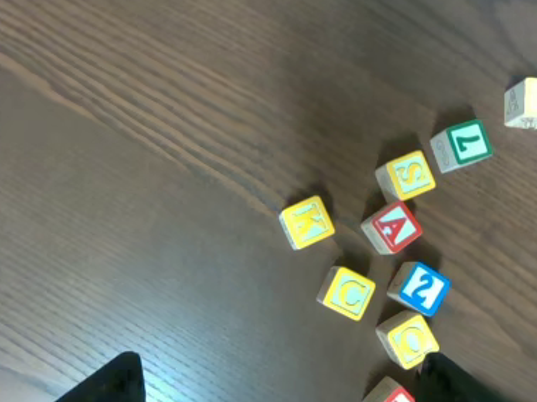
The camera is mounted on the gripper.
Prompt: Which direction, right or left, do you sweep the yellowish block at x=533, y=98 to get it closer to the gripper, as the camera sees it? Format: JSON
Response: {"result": "left"}

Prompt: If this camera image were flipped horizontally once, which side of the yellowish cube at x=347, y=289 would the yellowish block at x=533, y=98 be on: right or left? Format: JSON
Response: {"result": "left"}

